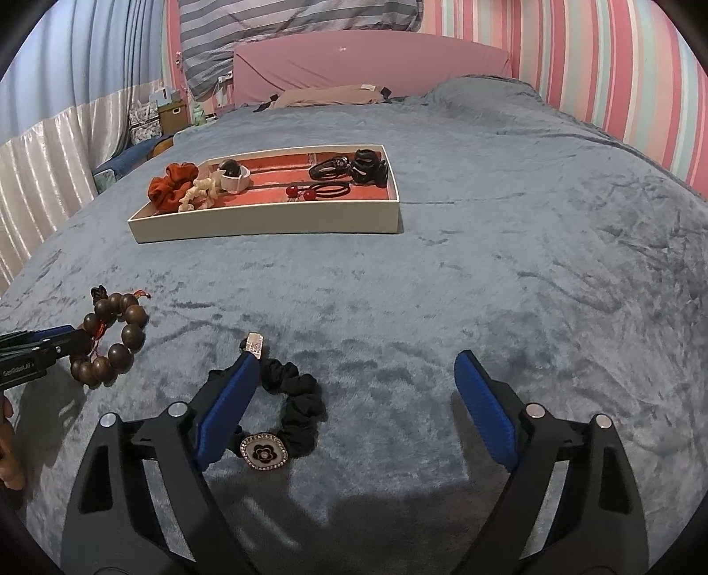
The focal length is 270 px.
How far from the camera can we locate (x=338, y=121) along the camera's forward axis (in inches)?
31.32

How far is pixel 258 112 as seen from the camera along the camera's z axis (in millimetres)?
1231

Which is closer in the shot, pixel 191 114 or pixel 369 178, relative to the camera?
pixel 369 178

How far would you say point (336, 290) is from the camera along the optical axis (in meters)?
0.205

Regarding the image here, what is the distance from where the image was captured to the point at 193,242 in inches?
10.36

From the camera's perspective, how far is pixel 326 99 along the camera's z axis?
1350 millimetres

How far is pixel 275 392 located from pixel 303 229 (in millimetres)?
166

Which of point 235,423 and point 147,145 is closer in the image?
point 235,423

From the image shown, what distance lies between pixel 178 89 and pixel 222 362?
2479 millimetres

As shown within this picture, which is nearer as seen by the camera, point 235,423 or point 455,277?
point 235,423

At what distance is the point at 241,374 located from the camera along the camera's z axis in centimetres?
9.1

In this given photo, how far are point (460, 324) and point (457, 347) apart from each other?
0.064 feet

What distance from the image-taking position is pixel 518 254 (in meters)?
0.232

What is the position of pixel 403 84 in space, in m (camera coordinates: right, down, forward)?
(0.331, -1.307, 1.456)

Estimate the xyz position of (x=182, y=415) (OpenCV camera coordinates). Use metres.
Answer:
(-0.051, 0.040, 0.063)

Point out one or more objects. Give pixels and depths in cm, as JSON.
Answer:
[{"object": "scrunchie", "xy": [297, 407], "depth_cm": 12.5}]

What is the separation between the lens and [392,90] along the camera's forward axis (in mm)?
1489

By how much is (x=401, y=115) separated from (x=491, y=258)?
95.7 centimetres
